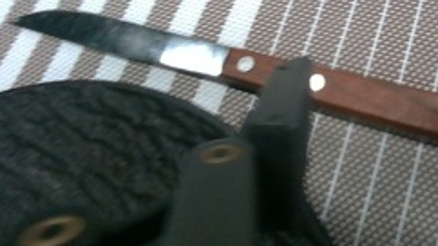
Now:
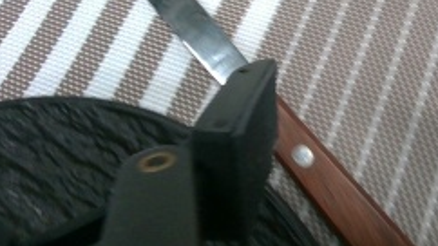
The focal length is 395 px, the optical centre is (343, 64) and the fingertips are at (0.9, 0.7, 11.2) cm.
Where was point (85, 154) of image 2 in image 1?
[94, 132]
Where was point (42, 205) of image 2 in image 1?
[59, 180]
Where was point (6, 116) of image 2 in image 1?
[22, 101]
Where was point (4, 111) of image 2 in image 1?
[21, 96]
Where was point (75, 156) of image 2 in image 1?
[85, 134]
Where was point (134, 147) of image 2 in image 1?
[137, 122]
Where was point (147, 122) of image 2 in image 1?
[149, 99]
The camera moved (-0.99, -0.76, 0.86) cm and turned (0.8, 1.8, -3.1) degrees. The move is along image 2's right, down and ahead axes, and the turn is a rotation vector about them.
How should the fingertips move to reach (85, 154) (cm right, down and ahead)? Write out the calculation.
Same point in image 1: (94, 132)
Lens distortion: small
Corrected for the turn = (94, 132) rotated by (-0.8, -1.8, 3.1) degrees = (72, 125)
Parallax in y = 125 - 154 = -29 px
Pixels from centre = 125 - 64 = 61 px
Depth = (focal length * move down - pixels from centre * move ahead) / parallax = (395 * (-0.76) - 61 * 0.86) / (-29) = (-300.2 - 52.46) / (-29) = -352.66 / (-29) = 12.2 cm
Right of the camera = (x - centre x) * depth / focal length = (85 - 343) * 12.2 / 395 = -8.0 cm
Down from the camera = (y - centre y) * depth / focal length = (154 - 64) * 12.2 / 395 = 2.8 cm
From the fingertips = (right, down, depth) - fingertips = (-8.0, 2.8, 12.2) - (0.9, 0.7, 11.2) = (-8.9, 2.1, 1.0) cm
Between the fingers? no
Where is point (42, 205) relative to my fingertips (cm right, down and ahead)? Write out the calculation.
Same point in image 1: (59, 180)
Lens distortion: small
Corrected for the turn = (59, 180) rotated by (-0.8, -1.8, 3.1) degrees = (32, 173)
Parallax in y = 173 - 205 = -32 px
Pixels from centre = 173 - 64 = 109 px
Depth = (focal length * move down - pixels from centre * move ahead) / parallax = (395 * (-0.76) - 109 * 0.86) / (-32) = (-300.2 - 93.74) / (-32) = -393.94 / (-32) = 12.3 cm
Right of the camera = (x - centre x) * depth / focal length = (42 - 343) * 12.3 / 395 = -9.4 cm
Down from the camera = (y - centre y) * depth / focal length = (205 - 64) * 12.3 / 395 = 4.4 cm
From the fingertips = (right, down, depth) - fingertips = (-9.4, 4.4, 12.3) - (0.9, 0.7, 11.2) = (-10.3, 3.7, 1.1) cm
Between the fingers? no
